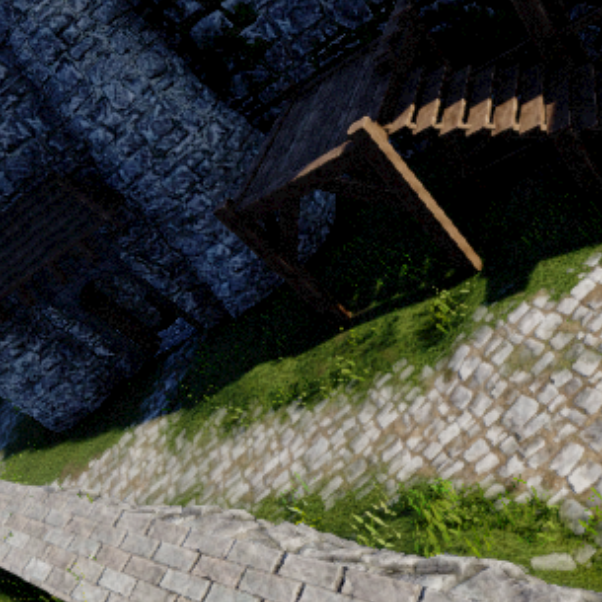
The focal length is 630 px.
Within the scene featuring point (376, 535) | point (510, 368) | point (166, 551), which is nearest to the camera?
point (166, 551)

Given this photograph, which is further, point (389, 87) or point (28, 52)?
point (28, 52)

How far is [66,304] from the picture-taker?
727 inches

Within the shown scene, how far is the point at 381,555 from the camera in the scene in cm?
398

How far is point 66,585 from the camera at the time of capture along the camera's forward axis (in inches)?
145

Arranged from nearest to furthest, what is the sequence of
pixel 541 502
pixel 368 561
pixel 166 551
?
1. pixel 166 551
2. pixel 368 561
3. pixel 541 502

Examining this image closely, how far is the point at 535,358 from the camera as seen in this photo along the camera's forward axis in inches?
323

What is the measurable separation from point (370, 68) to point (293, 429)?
6639 millimetres

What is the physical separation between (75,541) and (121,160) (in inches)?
452

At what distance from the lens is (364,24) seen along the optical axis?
13.4 meters

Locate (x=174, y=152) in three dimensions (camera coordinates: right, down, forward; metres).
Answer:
(-2.47, -3.05, 13.98)

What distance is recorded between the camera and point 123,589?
326 centimetres

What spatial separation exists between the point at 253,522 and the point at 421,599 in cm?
343

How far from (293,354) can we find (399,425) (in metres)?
4.03

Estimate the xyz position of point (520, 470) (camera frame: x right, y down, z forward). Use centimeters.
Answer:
(263, 205, 718)

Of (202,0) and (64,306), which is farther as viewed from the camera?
(64,306)

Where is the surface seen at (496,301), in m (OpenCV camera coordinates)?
(3.06, 0.01, 9.45)

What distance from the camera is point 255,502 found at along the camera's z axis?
1076 centimetres

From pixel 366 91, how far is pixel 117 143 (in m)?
5.86

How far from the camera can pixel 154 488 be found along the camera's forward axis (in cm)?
1419

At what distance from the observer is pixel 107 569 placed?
137 inches

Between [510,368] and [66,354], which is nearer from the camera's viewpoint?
[510,368]

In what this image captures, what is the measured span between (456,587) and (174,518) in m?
3.17
